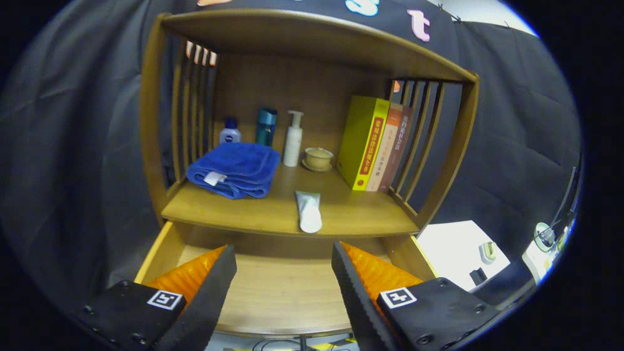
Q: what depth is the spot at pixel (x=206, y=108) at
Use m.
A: 0.513 m.
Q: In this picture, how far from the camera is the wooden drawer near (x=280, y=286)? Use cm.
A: 35.7 cm.
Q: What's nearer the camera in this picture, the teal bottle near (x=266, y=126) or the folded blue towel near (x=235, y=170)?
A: The folded blue towel.
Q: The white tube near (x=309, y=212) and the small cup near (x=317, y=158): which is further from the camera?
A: The small cup.
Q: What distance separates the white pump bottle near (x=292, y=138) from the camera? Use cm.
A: 60.7 cm.
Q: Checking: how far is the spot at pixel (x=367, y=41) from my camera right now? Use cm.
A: 26.9 cm.
